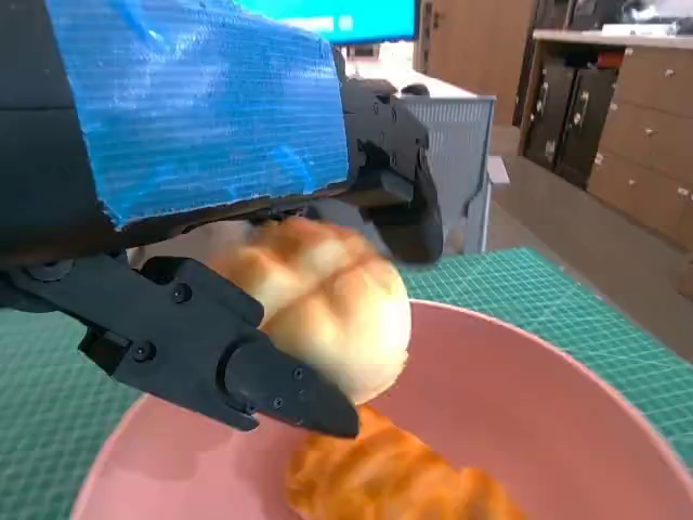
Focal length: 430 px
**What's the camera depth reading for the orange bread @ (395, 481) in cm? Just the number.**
17.0

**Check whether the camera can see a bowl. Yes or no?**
Yes.

